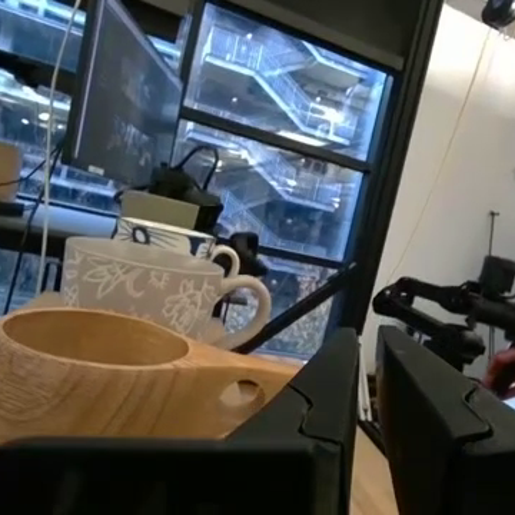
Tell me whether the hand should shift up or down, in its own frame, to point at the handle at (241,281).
down

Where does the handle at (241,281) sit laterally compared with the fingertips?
6.9 centimeters to the left

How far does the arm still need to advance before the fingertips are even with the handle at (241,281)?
21.5 centimeters

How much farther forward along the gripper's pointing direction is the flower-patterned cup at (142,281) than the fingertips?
15.3 centimeters

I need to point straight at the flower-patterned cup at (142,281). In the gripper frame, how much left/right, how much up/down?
11.5 centimeters to the left / 4.7 centimeters down

